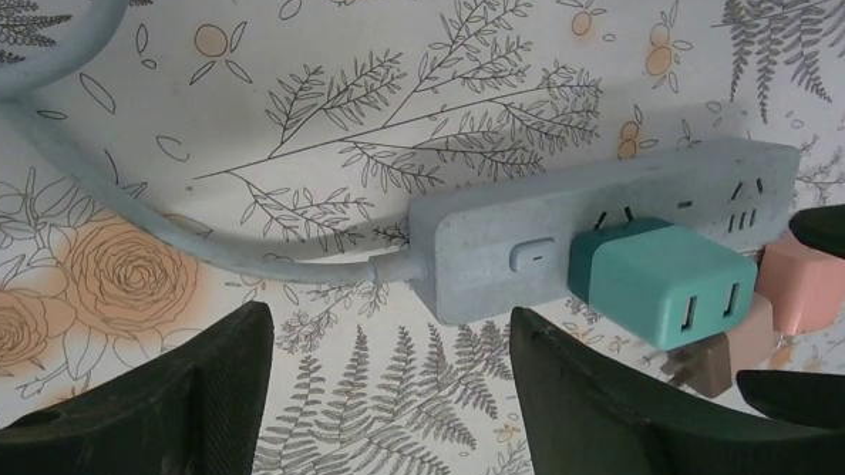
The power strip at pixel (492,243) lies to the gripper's right.
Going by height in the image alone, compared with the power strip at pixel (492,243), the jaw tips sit lower.
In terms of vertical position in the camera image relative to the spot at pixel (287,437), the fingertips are further up.
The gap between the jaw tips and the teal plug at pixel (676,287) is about 3 inches.
